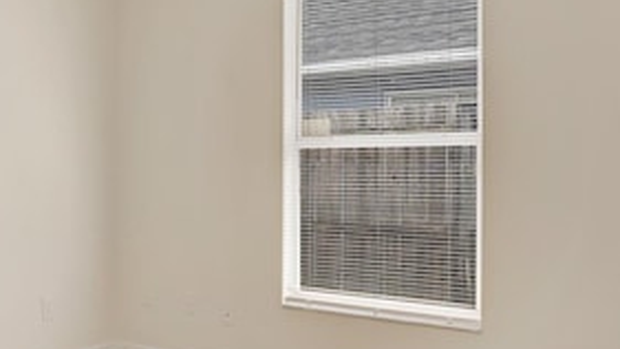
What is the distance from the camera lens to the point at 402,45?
3663 mm

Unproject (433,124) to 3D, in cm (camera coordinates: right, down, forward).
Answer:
(56, -24, 360)

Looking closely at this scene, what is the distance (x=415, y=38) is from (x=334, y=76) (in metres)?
0.45

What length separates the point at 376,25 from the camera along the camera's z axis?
3.73 meters

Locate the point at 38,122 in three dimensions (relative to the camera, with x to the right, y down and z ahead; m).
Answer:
(-1.52, -0.29, 3.78)

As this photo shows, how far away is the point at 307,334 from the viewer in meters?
3.79

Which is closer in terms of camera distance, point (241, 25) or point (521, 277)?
point (521, 277)

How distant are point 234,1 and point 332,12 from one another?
0.56 metres

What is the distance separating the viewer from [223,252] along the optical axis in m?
4.03

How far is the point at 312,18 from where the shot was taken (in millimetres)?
3881

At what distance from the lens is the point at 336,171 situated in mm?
3828

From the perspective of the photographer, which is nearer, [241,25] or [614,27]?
[614,27]

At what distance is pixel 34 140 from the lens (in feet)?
12.3

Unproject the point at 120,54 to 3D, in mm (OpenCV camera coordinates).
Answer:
(-1198, -764, 4359)

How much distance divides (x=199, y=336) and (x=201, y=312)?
14 centimetres

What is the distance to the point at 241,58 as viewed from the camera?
396 cm

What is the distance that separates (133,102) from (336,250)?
1550 millimetres

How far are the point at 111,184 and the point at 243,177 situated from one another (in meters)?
0.96

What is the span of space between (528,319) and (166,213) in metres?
2.01

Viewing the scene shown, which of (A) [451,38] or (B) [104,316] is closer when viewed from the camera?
(A) [451,38]
